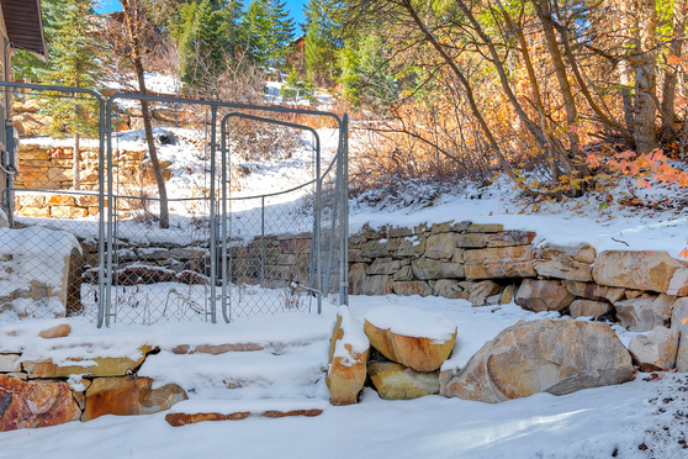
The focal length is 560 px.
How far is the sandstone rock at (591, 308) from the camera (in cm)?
464.5
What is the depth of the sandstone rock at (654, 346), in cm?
336.5
